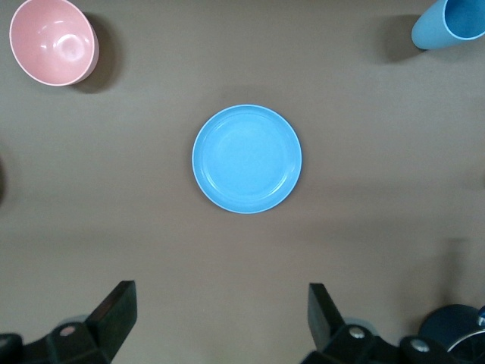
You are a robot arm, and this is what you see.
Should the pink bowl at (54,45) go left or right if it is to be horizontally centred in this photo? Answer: right
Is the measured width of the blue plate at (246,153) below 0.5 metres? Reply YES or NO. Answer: YES
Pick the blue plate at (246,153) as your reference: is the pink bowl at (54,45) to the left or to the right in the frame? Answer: left
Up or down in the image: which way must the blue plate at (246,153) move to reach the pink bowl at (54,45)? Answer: up
